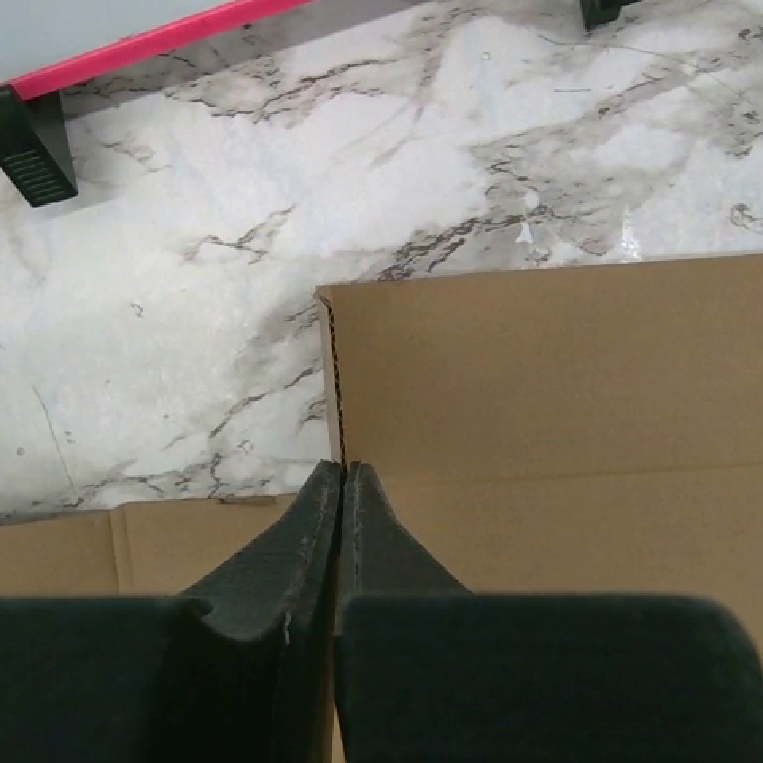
> How far does the hand have to reach forward to get level with the box at (741, 429)?
a: 5.7 centimeters
b: 2.0 centimeters
c: 3.3 centimeters
d: 1.1 centimeters
c
> How far do I shift left or right to line up with the box at (741, 429)?
a: right by 11.0 centimeters
b: left by 11.0 centimeters
a
